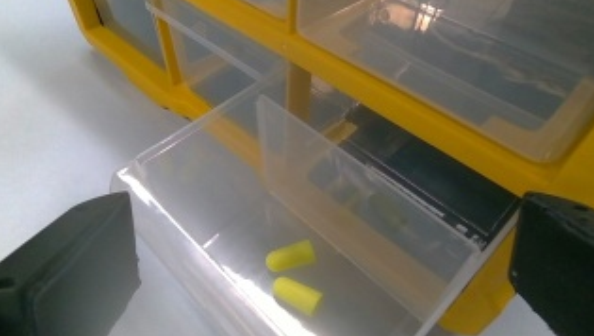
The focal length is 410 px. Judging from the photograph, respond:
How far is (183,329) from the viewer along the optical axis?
0.21 meters

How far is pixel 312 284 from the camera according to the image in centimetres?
23.2

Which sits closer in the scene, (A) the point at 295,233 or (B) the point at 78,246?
(B) the point at 78,246

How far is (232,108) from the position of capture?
0.598ft

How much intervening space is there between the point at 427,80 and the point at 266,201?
5.69 inches

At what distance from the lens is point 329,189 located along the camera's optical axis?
19.3 cm

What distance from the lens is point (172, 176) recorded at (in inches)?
6.90

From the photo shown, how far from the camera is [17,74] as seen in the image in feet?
1.16

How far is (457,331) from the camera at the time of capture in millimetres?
203

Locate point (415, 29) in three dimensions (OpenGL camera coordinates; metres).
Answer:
(0.042, 0.049, -0.147)

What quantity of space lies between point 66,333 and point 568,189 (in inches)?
5.32

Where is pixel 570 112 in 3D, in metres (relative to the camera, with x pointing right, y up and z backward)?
(0.080, 0.016, -0.122)

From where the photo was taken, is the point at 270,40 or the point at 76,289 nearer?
the point at 76,289

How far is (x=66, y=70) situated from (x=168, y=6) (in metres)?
0.17

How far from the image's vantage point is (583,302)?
0.07 metres

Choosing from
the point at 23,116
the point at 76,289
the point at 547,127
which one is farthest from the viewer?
the point at 23,116

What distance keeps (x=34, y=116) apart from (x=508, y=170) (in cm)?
33.5
